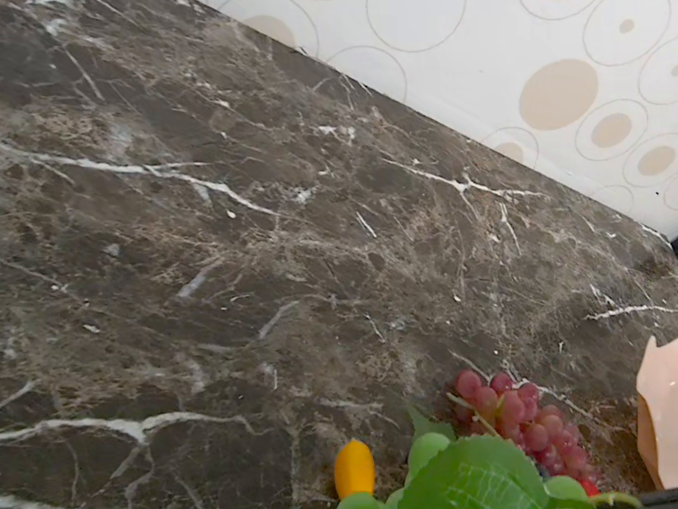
[request] Which is nearer in depth, the point at (570, 119) or the point at (509, 17)? Reply in plain English.
[reply] The point at (509, 17), it seems.
[request] Depth to the point at (409, 263), please. Give it in centimeters. Reply in plain English.
[reply] Somewhere near 50.5 centimetres.
[request] Find the depth of the point at (430, 204). Give it in centimeters. Reply in plain English.
[reply] It's about 57.0 centimetres away.
[request] Out of the point at (671, 500) and the point at (331, 287), which is closer in? Reply in plain English.
[reply] That would be the point at (671, 500).
[request] Judge whether the point at (438, 132) lies more than 40 centimetres away from the camera. (yes/no)
[reply] Yes
